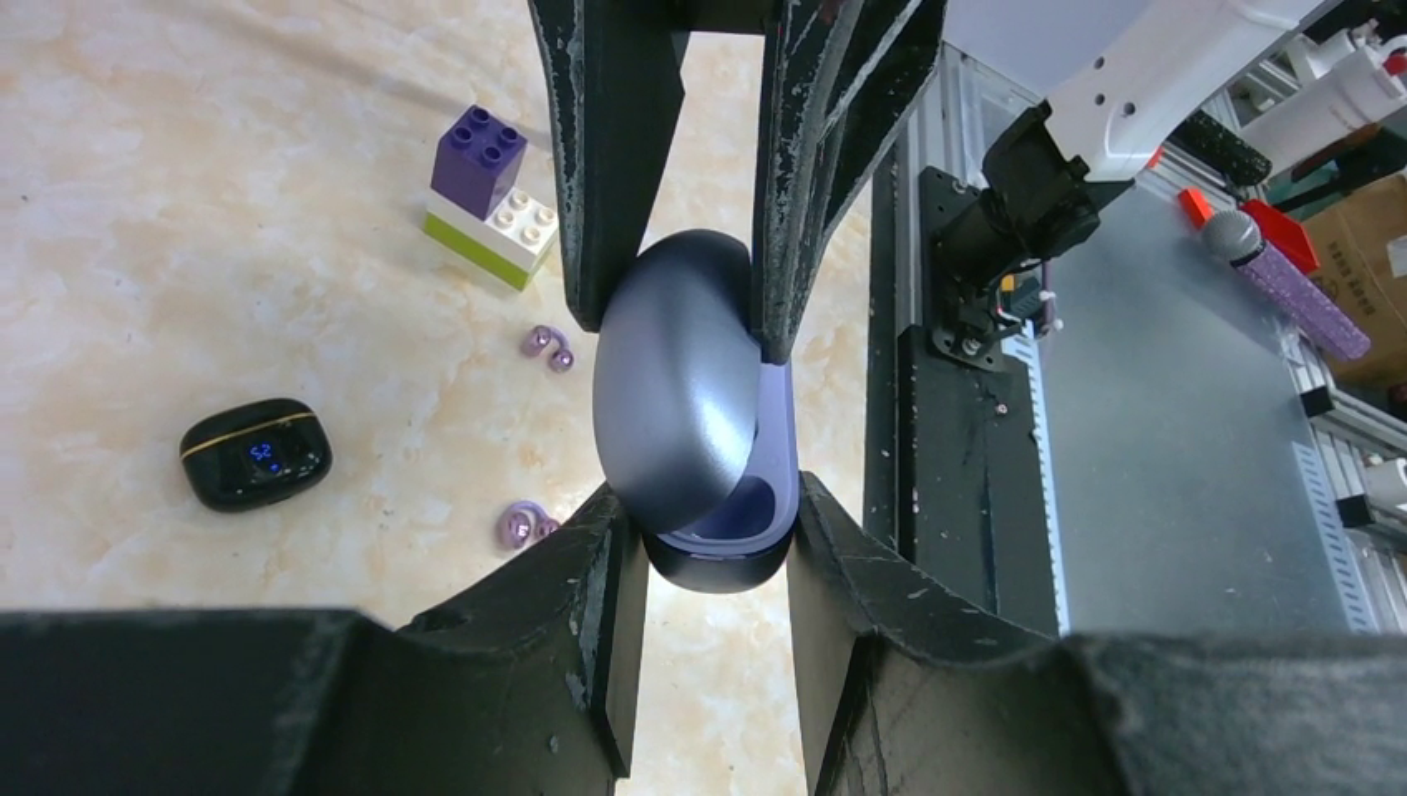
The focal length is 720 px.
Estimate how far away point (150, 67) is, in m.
0.374
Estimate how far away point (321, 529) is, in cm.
31.9
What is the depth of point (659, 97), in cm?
13.9
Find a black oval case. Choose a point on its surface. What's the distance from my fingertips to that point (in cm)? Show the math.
Where the fingertips would meet: pixel (715, 491), depth ≈ 14.9 cm
Black oval case: pixel (256, 451), depth ≈ 30.1 cm
Ahead = object depth - fingertip depth = 30.1 - 14.9 = 15.2 cm
Right of the fingertips ≈ -19.4 cm
Down from the fingertips ≈ 0.3 cm
Total distance = √(ahead² + right² + down²) = √(15.2² + (-19.4)² + 0.3²) = 24.6 cm
